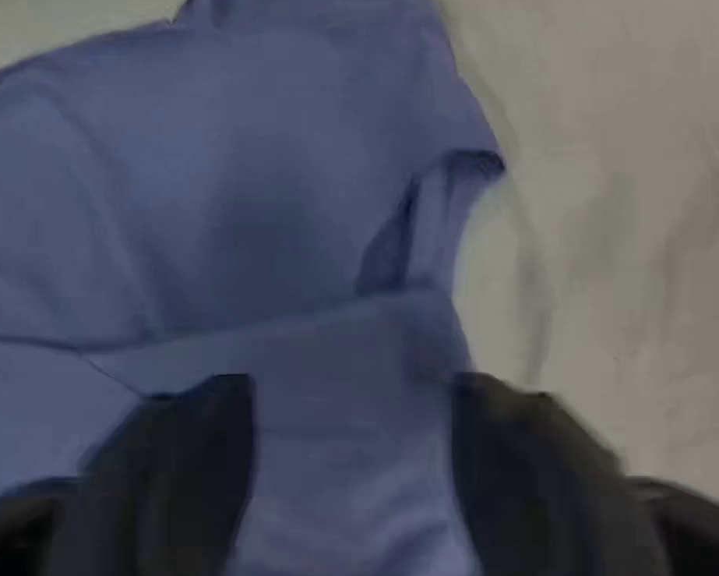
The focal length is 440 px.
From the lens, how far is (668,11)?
0.836ft

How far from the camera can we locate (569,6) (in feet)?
0.867

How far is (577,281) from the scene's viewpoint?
0.651ft

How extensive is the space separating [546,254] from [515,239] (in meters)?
0.017

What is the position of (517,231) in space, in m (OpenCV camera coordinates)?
(0.079, -0.026, 0.211)

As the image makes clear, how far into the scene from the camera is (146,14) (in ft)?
1.056

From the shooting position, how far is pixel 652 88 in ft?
0.756

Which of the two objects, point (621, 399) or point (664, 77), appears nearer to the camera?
point (621, 399)

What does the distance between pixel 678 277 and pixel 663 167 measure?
6.8cm

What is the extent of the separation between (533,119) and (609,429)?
0.564 feet

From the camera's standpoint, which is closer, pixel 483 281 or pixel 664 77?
pixel 483 281

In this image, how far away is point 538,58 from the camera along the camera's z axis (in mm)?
248

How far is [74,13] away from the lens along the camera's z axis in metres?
0.353

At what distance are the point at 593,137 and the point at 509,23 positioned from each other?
0.111 metres

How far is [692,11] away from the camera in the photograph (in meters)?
0.253

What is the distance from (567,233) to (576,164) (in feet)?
0.146

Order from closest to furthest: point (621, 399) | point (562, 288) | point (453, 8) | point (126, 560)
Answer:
point (126, 560) < point (621, 399) < point (562, 288) < point (453, 8)

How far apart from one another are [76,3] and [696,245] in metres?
0.611

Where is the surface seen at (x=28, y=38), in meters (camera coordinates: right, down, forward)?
(-0.383, -0.263, 0.353)

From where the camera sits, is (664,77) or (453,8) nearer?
(664,77)

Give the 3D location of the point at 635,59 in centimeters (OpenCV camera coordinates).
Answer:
(19.6, -14.9, 24.0)

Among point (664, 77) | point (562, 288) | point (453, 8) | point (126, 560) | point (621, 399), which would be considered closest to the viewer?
point (126, 560)

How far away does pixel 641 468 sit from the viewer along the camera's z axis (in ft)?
0.539
